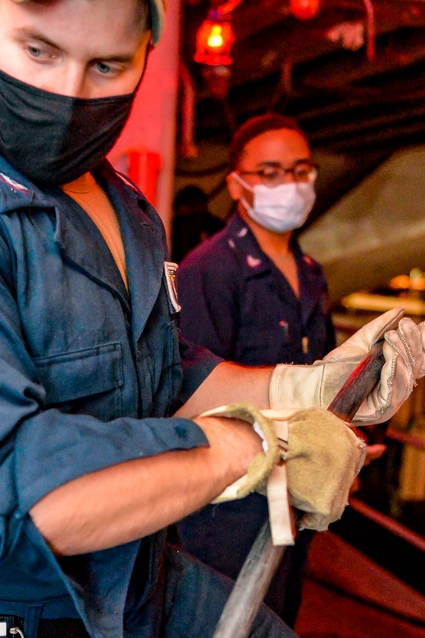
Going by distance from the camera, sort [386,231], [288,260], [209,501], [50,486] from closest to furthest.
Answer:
[50,486] → [209,501] → [288,260] → [386,231]

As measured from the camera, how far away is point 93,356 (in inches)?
55.5

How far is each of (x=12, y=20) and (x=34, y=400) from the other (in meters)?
0.55

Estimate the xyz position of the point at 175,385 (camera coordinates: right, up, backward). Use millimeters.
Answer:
(-65, -118, -1670)

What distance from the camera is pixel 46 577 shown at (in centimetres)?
119

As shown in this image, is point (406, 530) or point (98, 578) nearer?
point (98, 578)

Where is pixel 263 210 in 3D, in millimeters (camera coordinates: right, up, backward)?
(163, 346, -3091)

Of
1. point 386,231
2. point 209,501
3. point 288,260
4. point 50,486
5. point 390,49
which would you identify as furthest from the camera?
point 386,231

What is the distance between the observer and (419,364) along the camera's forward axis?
171cm

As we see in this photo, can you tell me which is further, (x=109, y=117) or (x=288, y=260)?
(x=288, y=260)

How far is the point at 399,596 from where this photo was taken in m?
4.22

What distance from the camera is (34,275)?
1.35m

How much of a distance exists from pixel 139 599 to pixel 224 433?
0.34 meters

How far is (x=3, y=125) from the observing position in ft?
4.56

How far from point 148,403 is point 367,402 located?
0.41 meters

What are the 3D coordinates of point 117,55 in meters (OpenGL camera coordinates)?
(-0.14, 0.38, -1.40)

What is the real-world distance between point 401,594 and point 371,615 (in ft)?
0.60

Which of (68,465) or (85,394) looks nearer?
(68,465)

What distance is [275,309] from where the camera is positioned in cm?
293

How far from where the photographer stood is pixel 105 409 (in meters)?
1.44

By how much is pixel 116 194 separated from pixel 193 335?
1.14 m

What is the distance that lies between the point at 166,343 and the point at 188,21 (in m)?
3.96

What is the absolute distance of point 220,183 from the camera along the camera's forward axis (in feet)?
22.6
